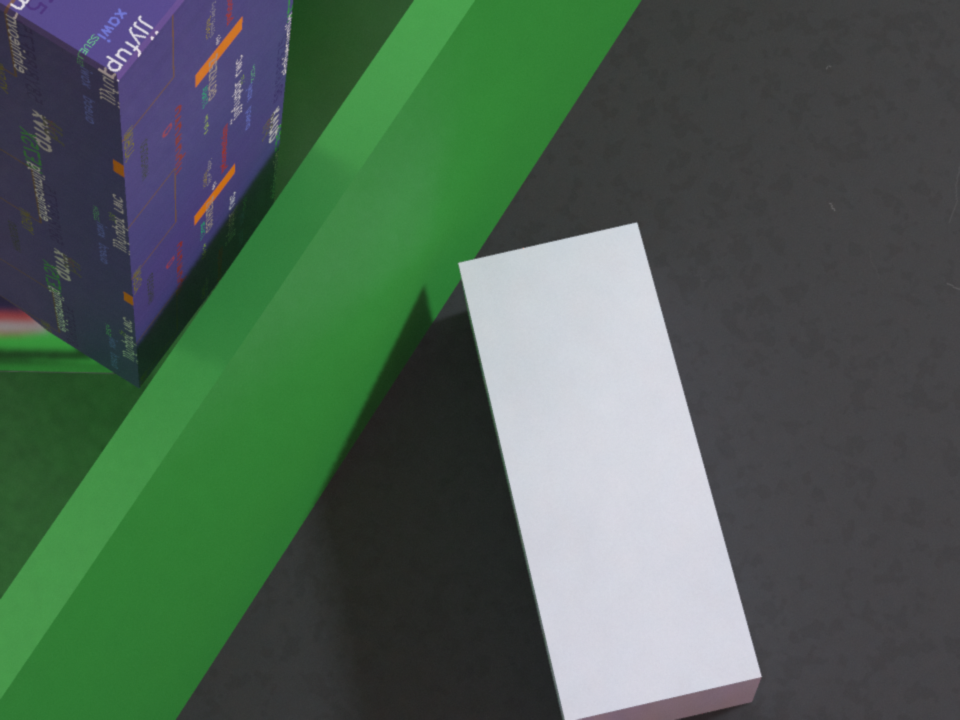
Find the depth of the block seen at (608, 482). Use cm. 49.1 cm
Camera-to-spot at (602, 589) range? Use cm. 48.1 cm
How far from the camera would you say the spot at (259, 503) is? Use cm. 48.5 cm
depth of the spot at (106, 558)
Use cm. 40.9 cm
From the camera's viewpoint, is the spot at (825, 522) closer in than the spot at (37, 635)? Answer yes or no. No
Estimate the distance from the camera to the spot at (259, 217). Use cm. 47.2 cm
